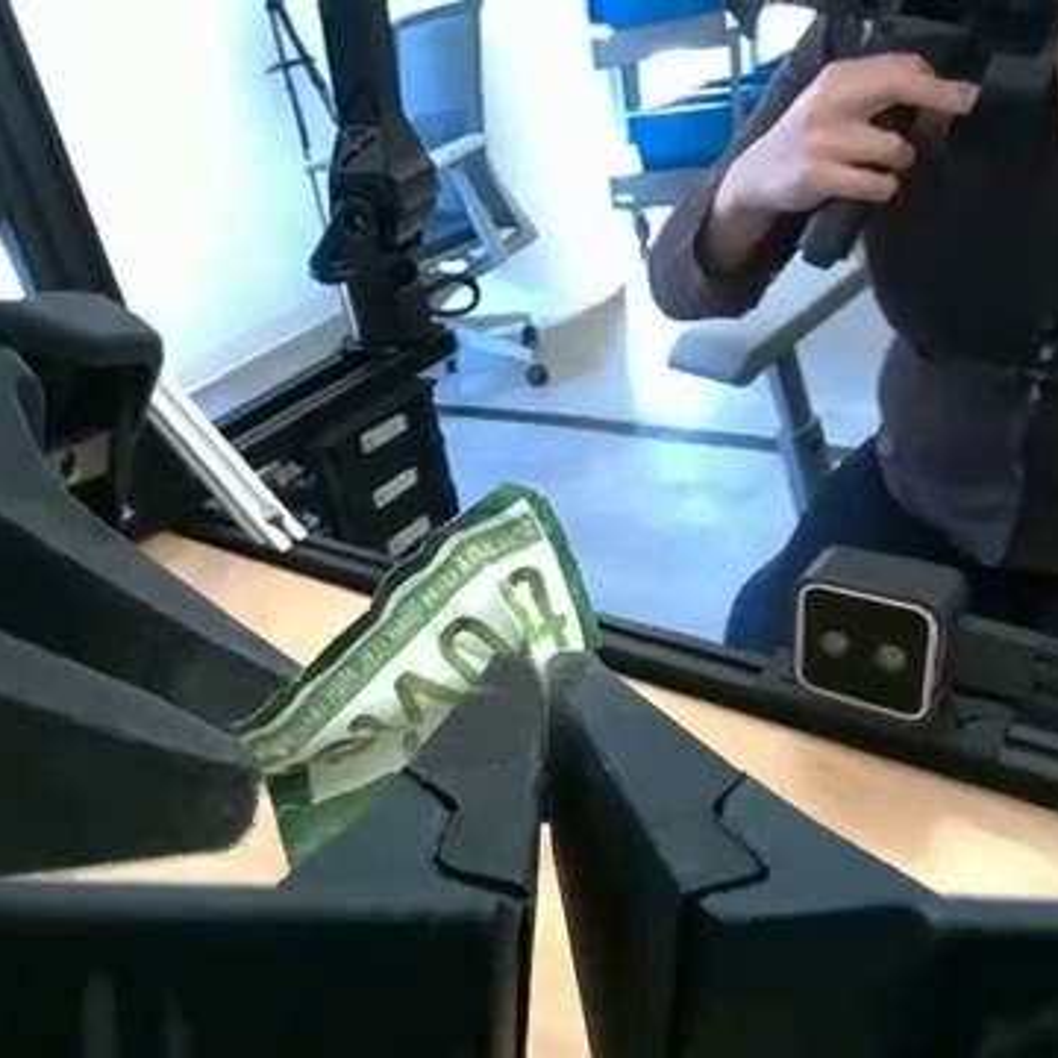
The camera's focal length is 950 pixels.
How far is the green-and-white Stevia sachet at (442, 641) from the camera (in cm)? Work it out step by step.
Real size ≈ 4.8 cm
Edge pixels: (265, 771), (569, 549)
Size in the image = √((569 - 265)² + (771 - 549)²) = 376 px
Depth = focal length × real size / size in the image = 950 × 4.8 / 376 = 12.1 cm
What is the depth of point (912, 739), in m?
0.310
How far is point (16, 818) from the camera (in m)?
0.113
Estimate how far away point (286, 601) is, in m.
0.501
